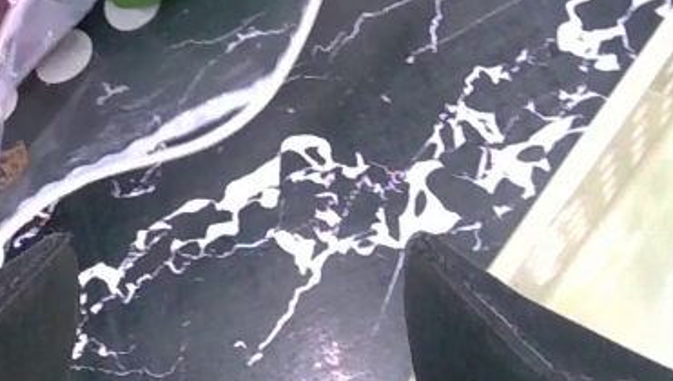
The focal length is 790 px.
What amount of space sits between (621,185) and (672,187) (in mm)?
19

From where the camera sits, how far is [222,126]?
323 millimetres

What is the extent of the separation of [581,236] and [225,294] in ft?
0.439

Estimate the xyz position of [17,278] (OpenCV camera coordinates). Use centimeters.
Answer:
(-4.7, 1.3, 11.2)

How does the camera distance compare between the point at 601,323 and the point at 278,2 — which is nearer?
the point at 601,323

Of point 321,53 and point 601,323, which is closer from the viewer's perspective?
point 601,323

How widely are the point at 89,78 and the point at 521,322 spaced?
287 mm

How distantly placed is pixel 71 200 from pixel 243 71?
3.79 inches

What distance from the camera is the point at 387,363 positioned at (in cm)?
28.9

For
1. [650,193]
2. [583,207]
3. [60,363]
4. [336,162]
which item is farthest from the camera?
[336,162]

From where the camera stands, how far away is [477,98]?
29.7cm

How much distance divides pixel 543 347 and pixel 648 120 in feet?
0.526

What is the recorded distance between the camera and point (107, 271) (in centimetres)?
32.8

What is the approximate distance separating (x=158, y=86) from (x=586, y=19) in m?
0.174

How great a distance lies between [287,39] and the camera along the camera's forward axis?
12.73 inches

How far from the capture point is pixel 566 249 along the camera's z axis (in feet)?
0.818

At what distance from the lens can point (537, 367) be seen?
88 mm

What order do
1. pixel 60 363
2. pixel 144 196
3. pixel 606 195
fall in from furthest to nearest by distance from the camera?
pixel 144 196
pixel 606 195
pixel 60 363

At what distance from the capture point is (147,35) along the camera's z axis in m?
0.343

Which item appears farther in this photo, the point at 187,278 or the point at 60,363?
the point at 187,278

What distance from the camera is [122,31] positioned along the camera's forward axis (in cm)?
34.7

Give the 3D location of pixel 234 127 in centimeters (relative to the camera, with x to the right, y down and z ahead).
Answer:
(-4.3, -2.6, 32.1)

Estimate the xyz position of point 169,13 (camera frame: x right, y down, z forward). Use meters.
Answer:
(-0.075, -0.079, 0.342)
